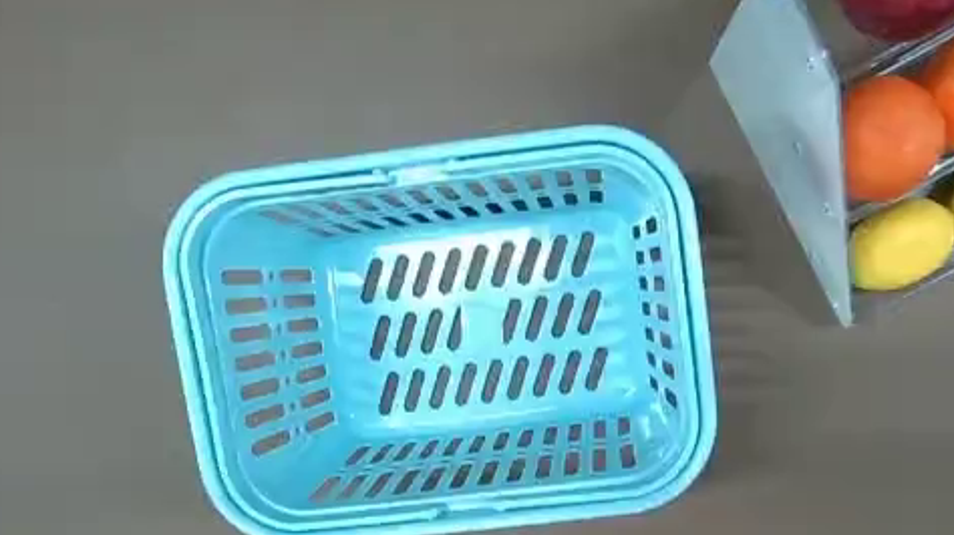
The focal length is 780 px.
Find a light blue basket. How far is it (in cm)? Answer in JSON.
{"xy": [445, 336], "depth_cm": 64.8}
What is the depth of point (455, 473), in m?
0.54
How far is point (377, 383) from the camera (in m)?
0.65
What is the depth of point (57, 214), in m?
0.64
